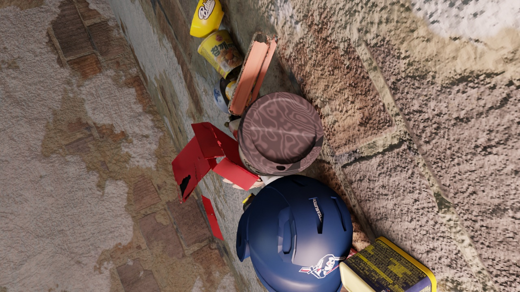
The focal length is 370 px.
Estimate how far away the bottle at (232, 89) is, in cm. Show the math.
Edge pixels: (227, 84), (246, 104)
True size ≈ 7.6 cm
Size in pixels = √((246 − 227)² + (104 − 84)²) = 28 px
Depth = focal length × true size / size in pixels = 370 × 7.6 / 28 = 100.4 cm
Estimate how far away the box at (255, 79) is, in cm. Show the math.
Edge pixels: (267, 34), (236, 115)
True size ≈ 18.4 cm
Size in pixels = √((267 − 236)² + (115 − 34)²) = 87 px
Depth = focal length × true size / size in pixels = 370 × 18.4 / 87 = 78.3 cm
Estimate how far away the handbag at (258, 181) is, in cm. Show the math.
Edge pixels: (238, 148), (264, 184)
True size ≈ 14.7 cm
Size in pixels = √((264 − 238)² + (184 − 148)²) = 44 px
Depth = focal length × true size / size in pixels = 370 × 14.7 / 44 = 123.6 cm
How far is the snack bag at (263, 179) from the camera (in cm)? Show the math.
Edge pixels: (228, 122), (272, 181)
True size ≈ 20.8 cm
Size in pixels = √((272 − 228)² + (181 − 122)²) = 74 px
Depth = focal length × true size / size in pixels = 370 × 20.8 / 74 = 104.0 cm
